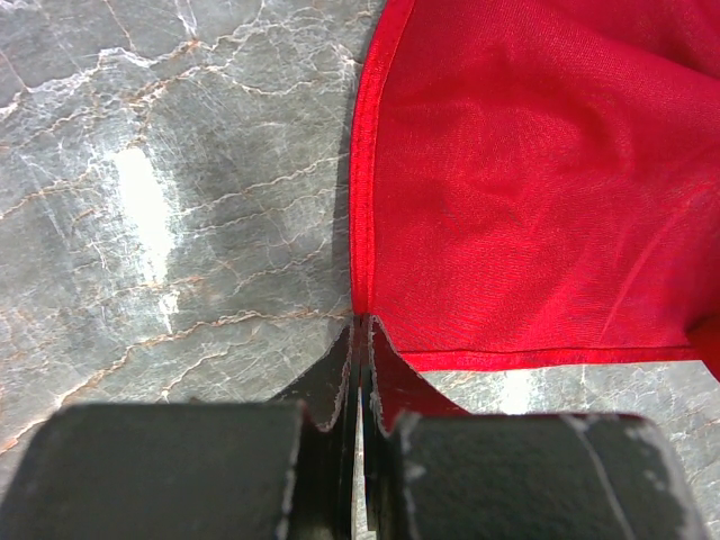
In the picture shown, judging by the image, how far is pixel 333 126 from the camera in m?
0.14

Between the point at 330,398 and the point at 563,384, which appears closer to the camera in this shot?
the point at 330,398

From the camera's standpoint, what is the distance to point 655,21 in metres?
0.15

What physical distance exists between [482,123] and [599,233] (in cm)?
7.3

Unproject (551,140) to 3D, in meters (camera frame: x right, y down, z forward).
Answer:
(0.065, -0.047, 0.155)

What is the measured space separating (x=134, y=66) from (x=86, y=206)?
0.136 ft

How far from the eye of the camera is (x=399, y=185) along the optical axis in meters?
0.15

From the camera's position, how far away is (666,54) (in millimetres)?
157

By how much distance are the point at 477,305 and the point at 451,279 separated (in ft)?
0.06

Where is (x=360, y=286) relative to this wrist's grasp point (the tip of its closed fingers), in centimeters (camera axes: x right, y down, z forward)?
(0.0, -1.4, 0.3)

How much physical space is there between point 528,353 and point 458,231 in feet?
0.23

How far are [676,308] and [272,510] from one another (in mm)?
234

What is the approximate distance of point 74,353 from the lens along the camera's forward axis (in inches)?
5.46

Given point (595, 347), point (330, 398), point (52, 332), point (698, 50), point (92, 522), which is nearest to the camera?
point (92, 522)

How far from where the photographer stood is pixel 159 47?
0.12m

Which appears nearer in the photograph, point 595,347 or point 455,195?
point 455,195

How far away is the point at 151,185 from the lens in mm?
128

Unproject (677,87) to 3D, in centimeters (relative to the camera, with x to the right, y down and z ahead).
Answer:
(11.2, -6.7, 15.7)

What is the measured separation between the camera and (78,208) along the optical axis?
0.410ft

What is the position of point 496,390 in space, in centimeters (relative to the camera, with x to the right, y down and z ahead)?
(5.8, 5.3, 19.6)

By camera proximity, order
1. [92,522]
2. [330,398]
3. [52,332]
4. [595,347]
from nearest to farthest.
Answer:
[92,522] < [330,398] < [52,332] < [595,347]

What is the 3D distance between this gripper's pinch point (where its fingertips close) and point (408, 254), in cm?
3.1

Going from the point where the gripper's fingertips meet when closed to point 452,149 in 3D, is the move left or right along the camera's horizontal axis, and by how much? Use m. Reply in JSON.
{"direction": "right", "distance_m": 0.030}

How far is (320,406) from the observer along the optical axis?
76 mm

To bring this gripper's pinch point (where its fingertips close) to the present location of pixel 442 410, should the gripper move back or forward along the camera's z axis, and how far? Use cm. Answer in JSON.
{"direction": "back", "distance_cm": 7.6}

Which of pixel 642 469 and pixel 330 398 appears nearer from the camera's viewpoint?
pixel 642 469

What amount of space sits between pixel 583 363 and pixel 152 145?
0.20m
